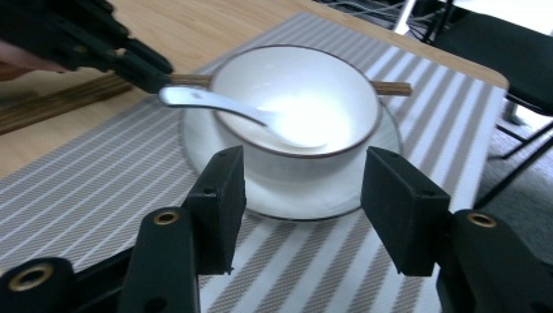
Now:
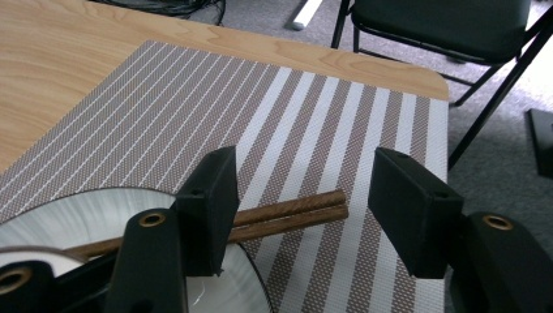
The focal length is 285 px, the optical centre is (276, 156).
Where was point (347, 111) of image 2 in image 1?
[434, 78]
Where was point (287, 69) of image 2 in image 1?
[396, 49]
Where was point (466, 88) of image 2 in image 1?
[516, 142]
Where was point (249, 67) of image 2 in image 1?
[370, 41]
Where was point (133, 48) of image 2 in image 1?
[293, 13]
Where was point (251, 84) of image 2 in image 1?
[371, 49]
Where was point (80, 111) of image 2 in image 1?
[262, 37]
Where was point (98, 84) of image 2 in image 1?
[272, 26]
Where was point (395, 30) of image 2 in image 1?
hidden
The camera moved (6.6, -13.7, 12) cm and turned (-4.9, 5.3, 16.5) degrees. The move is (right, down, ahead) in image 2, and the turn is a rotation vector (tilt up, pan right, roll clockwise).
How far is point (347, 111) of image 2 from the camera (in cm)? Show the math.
Match in image 1: (434, 78)
Lens distortion: small
Without the rotation = (434, 78) rotated by (4.9, -5.3, -16.5) degrees = (375, 17)
Parallax in y = 17 - 111 = -94 px
Pixels from centre = 17 - 156 = -139 px
Depth = (focal length * move down - pixels from centre * move ahead) / parallax = (285 * (-13.7) - (-139) * 12) / (-94) = (-3904.5 - (-1668)) / (-94) = -2236.5 / (-94) = 23.8 cm
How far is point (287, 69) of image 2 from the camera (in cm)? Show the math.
Match in image 1: (396, 49)
Lens distortion: small
Without the rotation = (396, 49) rotated by (4.9, -5.3, -16.5) degrees = (332, -3)
Parallax in y = -3 - 69 = -72 px
Pixels from centre = -3 - 156 = -159 px
Depth = (focal length * move down - pixels from centre * move ahead) / parallax = (285 * (-13.7) - (-159) * 12) / (-72) = (-3904.5 - (-1908)) / (-72) = -1996.5 / (-72) = 27.7 cm
